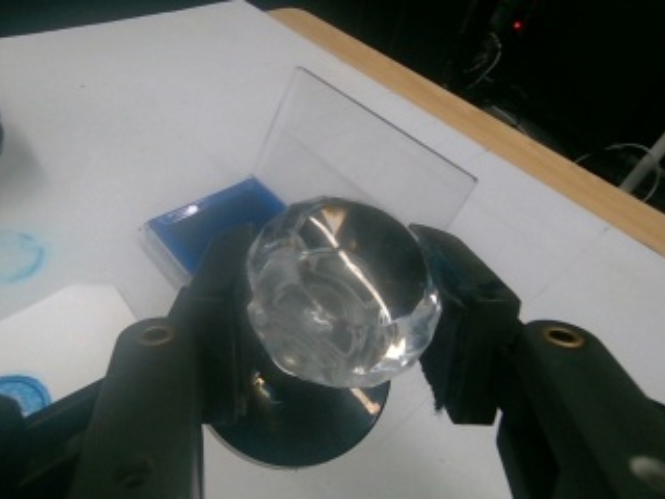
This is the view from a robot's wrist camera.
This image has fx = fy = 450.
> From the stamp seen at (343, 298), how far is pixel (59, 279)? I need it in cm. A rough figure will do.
24
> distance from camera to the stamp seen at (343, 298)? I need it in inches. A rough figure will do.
3
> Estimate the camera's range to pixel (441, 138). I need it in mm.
437
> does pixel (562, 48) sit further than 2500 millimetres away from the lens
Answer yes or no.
no
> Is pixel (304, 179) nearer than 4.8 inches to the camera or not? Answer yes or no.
no
